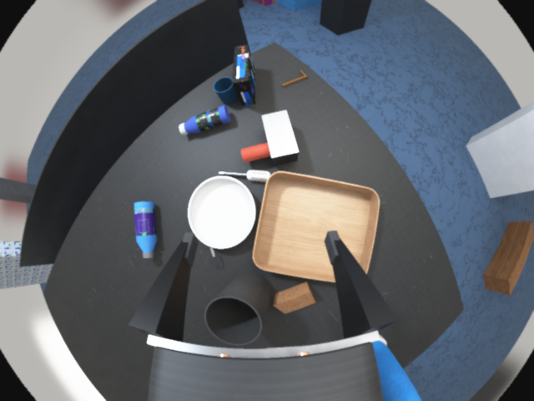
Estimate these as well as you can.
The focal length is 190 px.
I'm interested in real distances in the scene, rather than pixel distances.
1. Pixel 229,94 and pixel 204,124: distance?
9 centimeters
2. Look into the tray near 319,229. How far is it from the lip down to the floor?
4 centimeters
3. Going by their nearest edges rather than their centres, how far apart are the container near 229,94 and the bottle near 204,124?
2 centimeters
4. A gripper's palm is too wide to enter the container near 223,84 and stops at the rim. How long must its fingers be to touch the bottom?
6 centimeters
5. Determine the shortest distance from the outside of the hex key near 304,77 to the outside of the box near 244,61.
7 centimeters
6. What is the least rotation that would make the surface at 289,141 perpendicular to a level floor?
90 degrees
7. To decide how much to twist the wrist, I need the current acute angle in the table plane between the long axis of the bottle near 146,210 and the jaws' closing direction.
84 degrees
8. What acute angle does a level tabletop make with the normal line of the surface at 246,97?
0 degrees
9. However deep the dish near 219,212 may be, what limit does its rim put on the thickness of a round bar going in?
14 centimeters
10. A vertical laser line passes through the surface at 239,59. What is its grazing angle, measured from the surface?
90 degrees
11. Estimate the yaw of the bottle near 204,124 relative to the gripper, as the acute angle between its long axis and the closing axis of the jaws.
12 degrees
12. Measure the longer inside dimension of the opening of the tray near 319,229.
22 centimeters
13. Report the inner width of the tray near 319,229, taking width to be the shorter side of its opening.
18 centimeters
